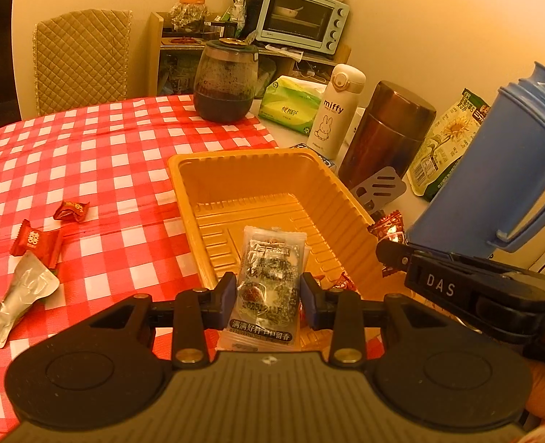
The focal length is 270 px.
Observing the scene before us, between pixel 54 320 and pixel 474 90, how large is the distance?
3.837 feet

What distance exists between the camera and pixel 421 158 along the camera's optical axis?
0.540 m

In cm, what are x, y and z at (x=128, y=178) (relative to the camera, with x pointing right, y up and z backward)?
(-21.0, 6.1, -35.2)

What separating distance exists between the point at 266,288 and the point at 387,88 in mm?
361

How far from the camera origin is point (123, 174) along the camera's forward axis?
355 mm

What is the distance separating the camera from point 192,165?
31.4 cm

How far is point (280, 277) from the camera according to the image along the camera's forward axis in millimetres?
153

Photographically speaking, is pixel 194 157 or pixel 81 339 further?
pixel 194 157

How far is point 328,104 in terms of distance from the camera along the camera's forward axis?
445 millimetres

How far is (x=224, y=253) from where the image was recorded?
1.012 ft

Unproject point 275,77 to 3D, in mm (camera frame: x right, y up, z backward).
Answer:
(14, 672, -1138)

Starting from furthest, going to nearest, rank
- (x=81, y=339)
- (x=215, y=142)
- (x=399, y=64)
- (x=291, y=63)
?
(x=291, y=63), (x=399, y=64), (x=215, y=142), (x=81, y=339)

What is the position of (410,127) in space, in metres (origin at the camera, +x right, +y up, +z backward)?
(0.212, 0.141, -0.357)

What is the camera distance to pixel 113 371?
0.049m

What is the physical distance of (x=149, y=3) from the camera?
832 millimetres

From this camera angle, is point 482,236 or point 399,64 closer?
point 482,236

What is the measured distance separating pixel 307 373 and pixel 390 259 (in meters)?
0.151

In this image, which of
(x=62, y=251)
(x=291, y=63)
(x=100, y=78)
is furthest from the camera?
(x=291, y=63)

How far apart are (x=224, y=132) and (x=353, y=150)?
0.795ft

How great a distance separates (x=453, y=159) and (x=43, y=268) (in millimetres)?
668

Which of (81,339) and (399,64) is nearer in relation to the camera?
(81,339)

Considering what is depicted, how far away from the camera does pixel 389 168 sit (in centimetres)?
37.6

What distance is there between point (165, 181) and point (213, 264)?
0.155 meters
